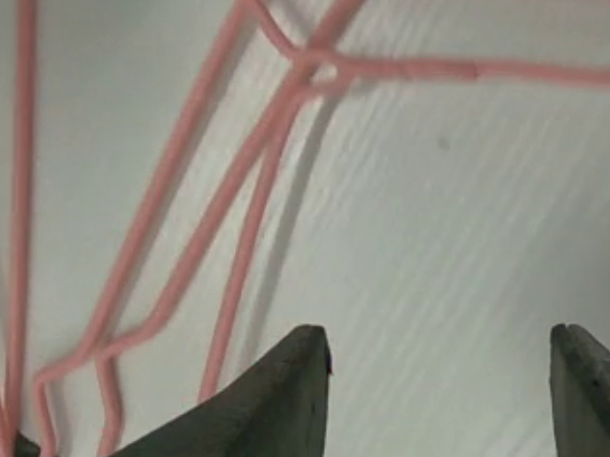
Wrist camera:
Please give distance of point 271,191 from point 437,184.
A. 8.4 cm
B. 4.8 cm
B.

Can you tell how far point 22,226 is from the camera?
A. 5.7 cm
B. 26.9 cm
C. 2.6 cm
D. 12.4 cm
B.

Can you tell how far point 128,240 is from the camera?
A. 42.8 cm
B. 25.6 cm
B.

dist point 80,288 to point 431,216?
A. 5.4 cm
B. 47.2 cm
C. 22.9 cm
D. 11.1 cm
D.

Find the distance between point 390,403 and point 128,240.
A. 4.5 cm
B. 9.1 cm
B.

